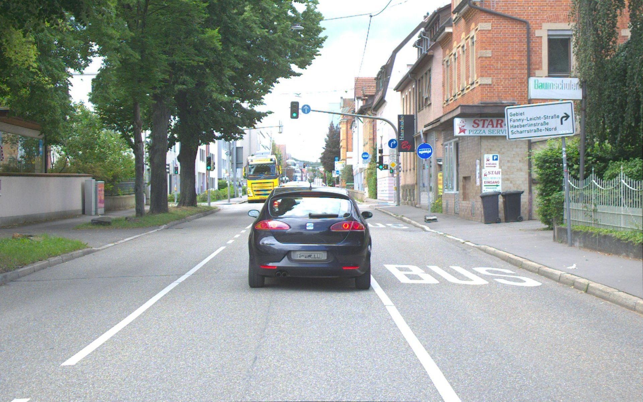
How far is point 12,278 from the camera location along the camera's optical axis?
18596 millimetres

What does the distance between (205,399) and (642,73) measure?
79.0 ft

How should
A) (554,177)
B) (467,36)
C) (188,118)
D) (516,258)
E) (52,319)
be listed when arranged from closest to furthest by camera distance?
(52,319) < (516,258) < (554,177) < (467,36) < (188,118)

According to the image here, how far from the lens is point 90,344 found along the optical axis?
36.1ft

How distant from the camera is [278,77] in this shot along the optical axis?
61631 mm

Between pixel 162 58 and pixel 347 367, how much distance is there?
32.7m

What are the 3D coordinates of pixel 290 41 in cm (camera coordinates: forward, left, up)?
(5514, 140, 745)

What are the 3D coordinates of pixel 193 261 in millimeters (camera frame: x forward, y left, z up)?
(21704, 2387, -1217)

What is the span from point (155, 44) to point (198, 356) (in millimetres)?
32379

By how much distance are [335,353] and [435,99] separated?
4833 cm

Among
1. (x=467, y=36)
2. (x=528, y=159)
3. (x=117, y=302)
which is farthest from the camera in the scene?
(x=467, y=36)

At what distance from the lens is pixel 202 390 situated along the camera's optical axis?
8.38 meters

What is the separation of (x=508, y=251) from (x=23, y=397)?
1692 centimetres

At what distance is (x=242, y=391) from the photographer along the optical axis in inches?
328

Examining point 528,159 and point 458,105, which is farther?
point 458,105

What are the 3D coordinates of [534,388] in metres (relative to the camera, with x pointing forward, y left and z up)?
(8.76, -1.64, -1.45)

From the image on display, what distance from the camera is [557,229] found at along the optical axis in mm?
31210

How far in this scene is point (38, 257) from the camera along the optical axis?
20982 mm

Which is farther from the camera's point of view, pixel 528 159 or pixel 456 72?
pixel 456 72

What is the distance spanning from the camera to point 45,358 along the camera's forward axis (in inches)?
403

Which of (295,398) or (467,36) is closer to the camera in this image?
(295,398)

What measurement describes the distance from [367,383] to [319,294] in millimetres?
6438

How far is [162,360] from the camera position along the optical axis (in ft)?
32.1
